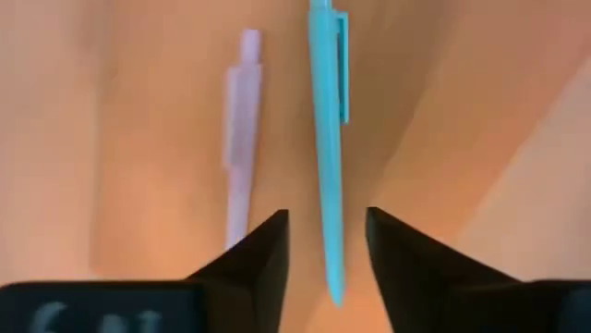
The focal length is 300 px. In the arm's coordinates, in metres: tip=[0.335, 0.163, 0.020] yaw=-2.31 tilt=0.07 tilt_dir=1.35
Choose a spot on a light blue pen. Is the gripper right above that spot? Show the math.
Light blue pen: at (329, 158)
Going straight down, the gripper lands at: (325, 197)
Offset right in the image ≈ 0.002 m
Offset up in the image ≈ 0.018 m
Image right, in the arm's axes = (cos(yaw), sin(yaw)) = (cos(-2.31), sin(-2.31)) = (-0.674, -0.739)
Image up, in the arm's axes = (-sin(yaw), cos(yaw)) = (0.739, -0.674)
Move = offset right × image right + offset up × image up = 0.002 × (-0.674, -0.739) + 0.018 × (0.739, -0.674) = (0.012, -0.014) m
Goal = tip + move = (0.335, 0.163) + (0.012, -0.014) = (0.347, 0.149) m
Distance to move = √(0.012² + (-0.014)²) = 0.018 m
Lined up (within 0.02 m)? 0.018 < 0.02, so yes
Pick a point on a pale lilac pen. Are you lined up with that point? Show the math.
Pale lilac pen: at (242, 139)
Going straight down, the gripper lands at: (325, 197)
Offset right in the image ≈ -0.034 m
Offset up in the image ≈ 0.025 m
Image right, in the arm's axes = (cos(yaw), sin(yaw)) = (cos(-2.31), sin(-2.31)) = (-0.674, -0.739)
Image up, in the arm's axes = (-sin(yaw), cos(yaw)) = (0.739, -0.674)
Move = offset right × image right + offset up × image up = -0.034 × (-0.674, -0.739) + 0.025 × (0.739, -0.674) = (0.041, 0.008) m
Goal = tip + move = (0.335, 0.163) + (0.041, 0.008) = (0.376, 0.171) m
Distance to move = √(0.041² + 0.008²) = 0.042 m
Lined up (within 0.02 m)? 0.042 ≥ 0.02, so no
